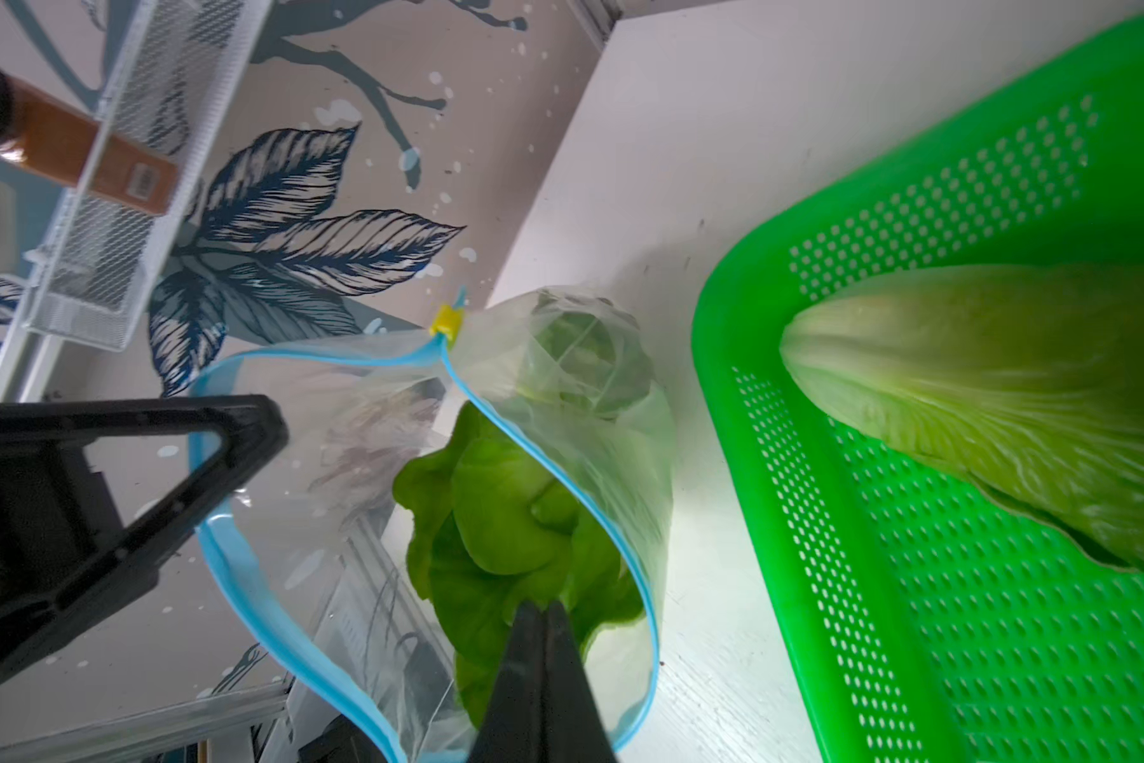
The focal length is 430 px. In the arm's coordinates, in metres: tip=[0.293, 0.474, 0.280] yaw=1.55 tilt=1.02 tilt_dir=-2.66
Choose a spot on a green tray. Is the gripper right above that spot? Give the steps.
Green tray: pixel (963, 639)
Spot straight below the gripper: (780, 582)
Offset right in the picture ≈ 0.086 m
Offset up in the picture ≈ -0.024 m
Picture right, in the arm's axes = (cos(yaw), sin(yaw)) = (cos(1.55), sin(1.55)) = (0.021, 1.000)
Picture up, in the arm's axes = (-sin(yaw), cos(yaw)) = (-1.000, 0.021)
Move = offset right · picture right + offset up · picture up = 0.086 · (0.021, 1.000) + (-0.024) · (-1.000, 0.021) = (0.026, 0.085) m
New position = tip + move = (0.293, 0.474) + (0.026, 0.085) = (0.319, 0.559) m
Distance to move = √(0.026² + 0.085²) = 0.089 m
Lined up (within 0.02 m)? 0.089 ≥ 0.02, so no
